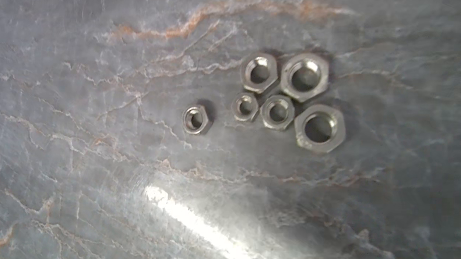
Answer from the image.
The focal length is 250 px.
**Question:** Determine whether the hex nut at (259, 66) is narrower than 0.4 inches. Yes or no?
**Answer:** No.

